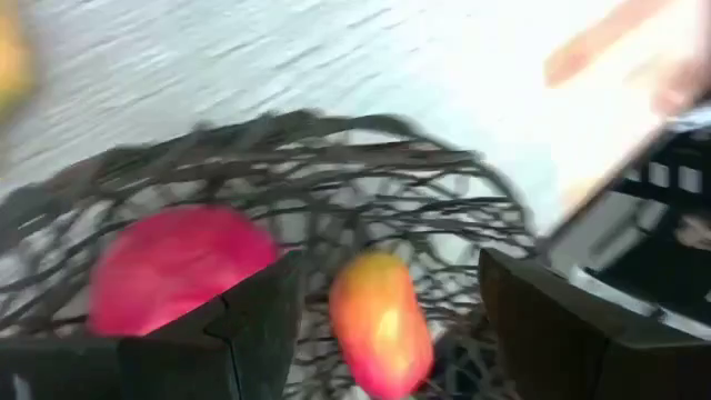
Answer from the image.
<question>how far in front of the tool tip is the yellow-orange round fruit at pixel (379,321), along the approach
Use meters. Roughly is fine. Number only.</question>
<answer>0.08</answer>
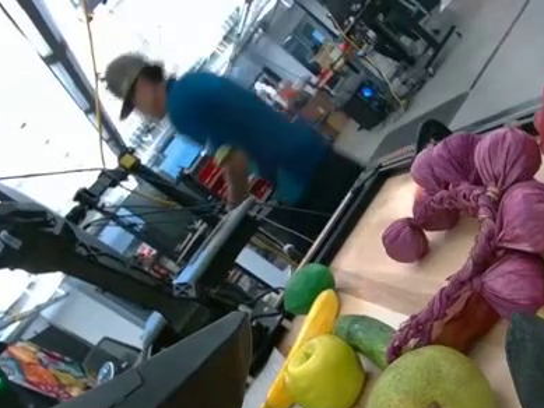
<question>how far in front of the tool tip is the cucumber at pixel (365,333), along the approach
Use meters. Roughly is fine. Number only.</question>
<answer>0.28</answer>
